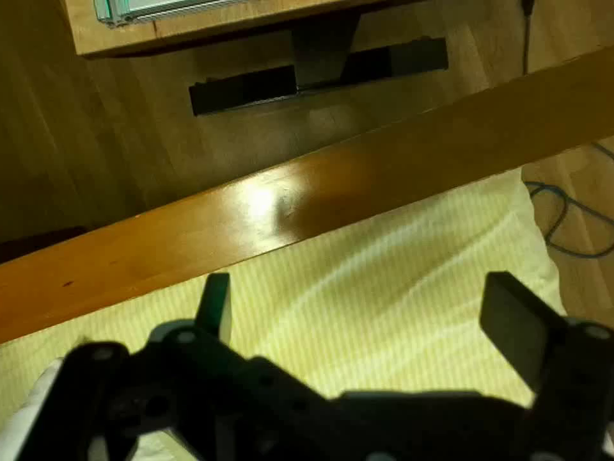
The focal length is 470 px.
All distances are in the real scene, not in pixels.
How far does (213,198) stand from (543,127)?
0.26m

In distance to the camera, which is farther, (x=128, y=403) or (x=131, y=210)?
(x=131, y=210)

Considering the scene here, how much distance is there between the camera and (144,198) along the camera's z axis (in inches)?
48.12

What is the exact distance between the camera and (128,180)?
121.5 cm

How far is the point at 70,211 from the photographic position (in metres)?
1.23

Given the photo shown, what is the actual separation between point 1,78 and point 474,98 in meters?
1.27

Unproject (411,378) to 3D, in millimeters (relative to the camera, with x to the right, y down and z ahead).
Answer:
(104, 148, 480)

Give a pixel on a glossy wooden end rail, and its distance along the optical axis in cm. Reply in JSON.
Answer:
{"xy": [180, 237], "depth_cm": 38.6}

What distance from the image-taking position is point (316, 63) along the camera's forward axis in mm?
951

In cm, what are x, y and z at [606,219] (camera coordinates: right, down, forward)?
(74.5, -2.8, 123.7)

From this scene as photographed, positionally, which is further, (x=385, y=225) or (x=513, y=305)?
(x=385, y=225)

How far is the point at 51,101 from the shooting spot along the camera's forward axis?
1188 mm

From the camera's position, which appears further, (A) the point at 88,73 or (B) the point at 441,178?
(A) the point at 88,73

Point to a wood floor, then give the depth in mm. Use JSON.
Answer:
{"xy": [31, 128], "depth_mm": 1197}

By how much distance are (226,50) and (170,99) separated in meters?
0.19

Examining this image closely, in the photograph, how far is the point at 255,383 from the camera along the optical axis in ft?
0.30

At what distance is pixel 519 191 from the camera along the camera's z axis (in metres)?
0.49

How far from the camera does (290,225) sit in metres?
0.38

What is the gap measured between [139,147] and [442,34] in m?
0.81
